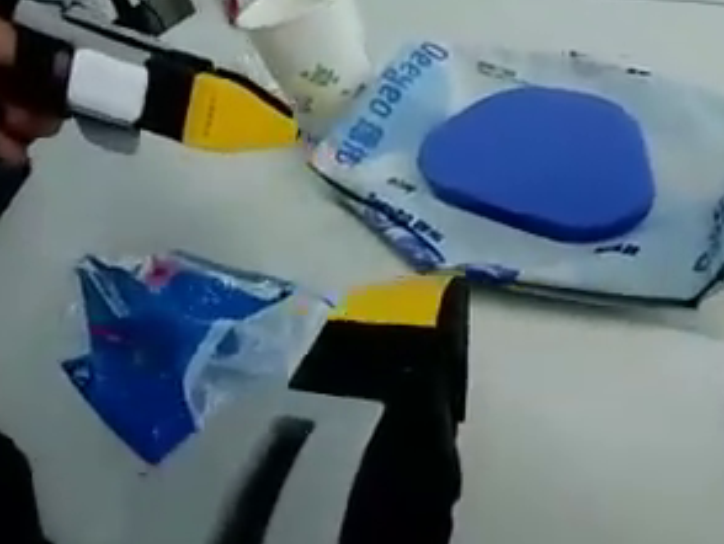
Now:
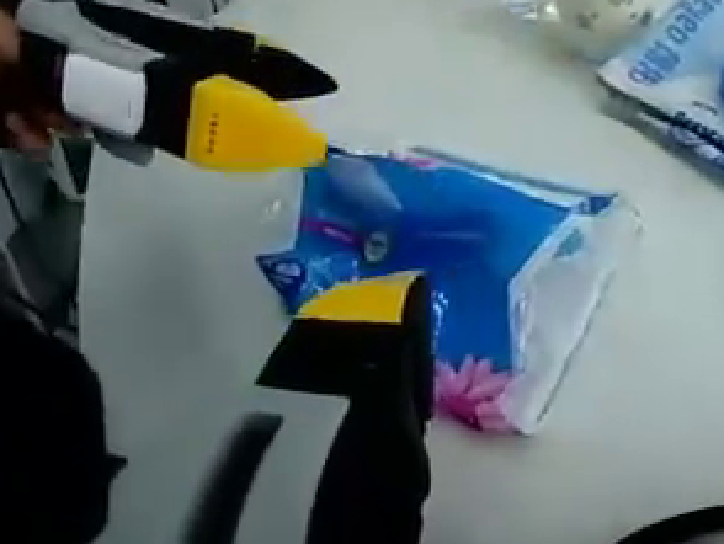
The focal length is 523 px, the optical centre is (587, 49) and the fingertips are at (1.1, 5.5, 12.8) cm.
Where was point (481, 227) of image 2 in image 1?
[168, 333]
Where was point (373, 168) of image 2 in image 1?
[112, 279]
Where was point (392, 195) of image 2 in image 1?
[123, 303]
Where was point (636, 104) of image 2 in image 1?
[338, 188]
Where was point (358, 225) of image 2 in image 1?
[120, 329]
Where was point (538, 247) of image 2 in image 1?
[196, 350]
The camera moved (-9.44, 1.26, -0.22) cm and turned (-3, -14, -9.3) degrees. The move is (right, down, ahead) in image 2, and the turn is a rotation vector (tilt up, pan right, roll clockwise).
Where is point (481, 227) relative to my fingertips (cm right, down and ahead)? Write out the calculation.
Same point in image 1: (168, 333)
Lens distortion: too large to triangulate
Estimated depth: about 16.2 cm
Right of the camera: about -3.5 cm
Down from the camera: about 5.8 cm
Offset = (right, down, depth) - fingertips = (-3.5, 5.8, 16.2) - (1.1, 5.5, 12.8) = (-4.6, 0.3, 3.4) cm
Is that point where the fingertips would close? no
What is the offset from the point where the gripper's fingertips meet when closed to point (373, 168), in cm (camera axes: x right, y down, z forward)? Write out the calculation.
Same point in image 1: (112, 279)
Lens distortion: too large to triangulate
Estimated depth: about 18.7 cm
Right of the camera: about -8.3 cm
Down from the camera: about 4.6 cm
Offset = (right, down, depth) - fingertips = (-8.3, 4.6, 18.7) - (1.1, 5.5, 12.8) = (-9.4, -0.9, 5.9) cm
Is that point where the fingertips would close? no
